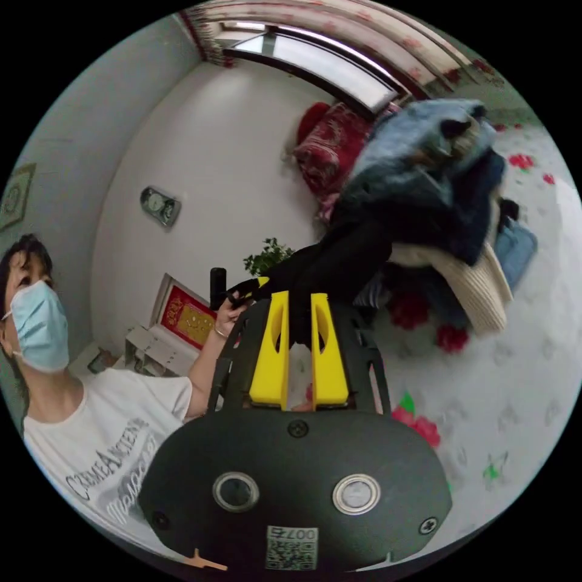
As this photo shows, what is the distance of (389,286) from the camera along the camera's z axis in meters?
0.526
